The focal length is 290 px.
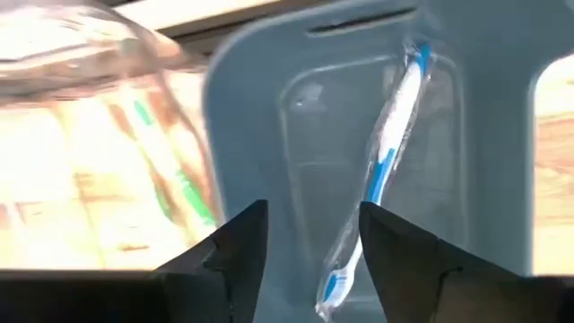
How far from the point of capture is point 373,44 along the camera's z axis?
0.574ft

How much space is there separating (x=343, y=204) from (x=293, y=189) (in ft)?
0.121

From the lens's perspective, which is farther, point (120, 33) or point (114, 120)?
point (114, 120)

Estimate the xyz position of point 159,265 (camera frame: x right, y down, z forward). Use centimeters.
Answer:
(-11.5, 9.3, 26.3)

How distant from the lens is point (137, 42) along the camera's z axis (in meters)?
0.210

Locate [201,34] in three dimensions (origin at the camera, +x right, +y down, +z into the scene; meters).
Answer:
(-0.057, -0.085, 0.194)

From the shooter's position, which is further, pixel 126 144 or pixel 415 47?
pixel 126 144

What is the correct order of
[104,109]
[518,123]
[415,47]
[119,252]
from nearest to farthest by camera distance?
1. [518,123]
2. [415,47]
3. [104,109]
4. [119,252]

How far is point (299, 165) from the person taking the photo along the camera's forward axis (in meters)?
0.210

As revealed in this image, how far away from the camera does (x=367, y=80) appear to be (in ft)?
0.608

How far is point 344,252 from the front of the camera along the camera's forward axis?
21.7 centimetres

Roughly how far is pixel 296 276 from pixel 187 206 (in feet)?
0.341

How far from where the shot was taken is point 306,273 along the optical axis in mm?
228

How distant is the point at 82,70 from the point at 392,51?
0.232 m

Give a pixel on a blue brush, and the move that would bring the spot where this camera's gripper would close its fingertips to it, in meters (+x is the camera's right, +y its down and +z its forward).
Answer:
(381, 175), offset (0.053, -0.010, 0.085)

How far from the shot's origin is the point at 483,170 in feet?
0.578

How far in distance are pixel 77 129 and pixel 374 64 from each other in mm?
244

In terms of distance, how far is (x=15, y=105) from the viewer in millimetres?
256
